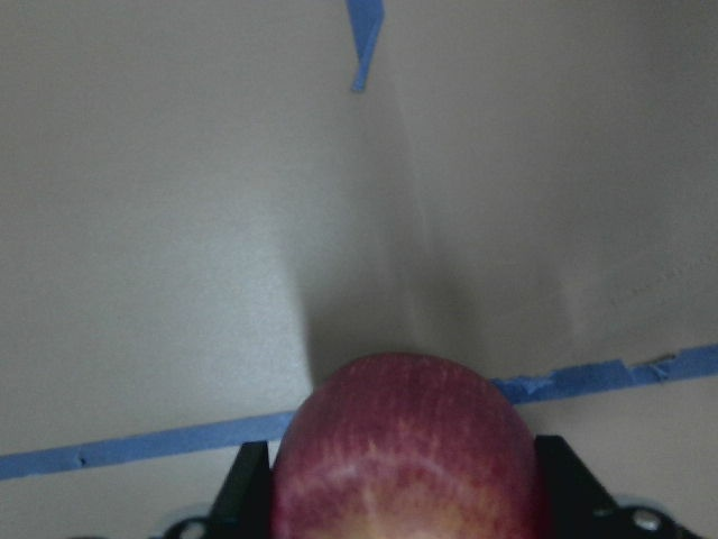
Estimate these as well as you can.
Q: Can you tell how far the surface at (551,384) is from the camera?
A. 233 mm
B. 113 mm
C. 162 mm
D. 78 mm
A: C
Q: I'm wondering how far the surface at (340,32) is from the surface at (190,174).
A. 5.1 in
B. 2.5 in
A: B
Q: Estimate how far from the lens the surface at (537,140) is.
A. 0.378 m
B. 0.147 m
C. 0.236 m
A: B
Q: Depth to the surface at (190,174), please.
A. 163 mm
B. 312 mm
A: A
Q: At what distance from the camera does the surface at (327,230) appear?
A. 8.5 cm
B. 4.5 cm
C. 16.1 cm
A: C
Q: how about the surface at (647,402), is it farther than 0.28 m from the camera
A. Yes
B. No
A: B
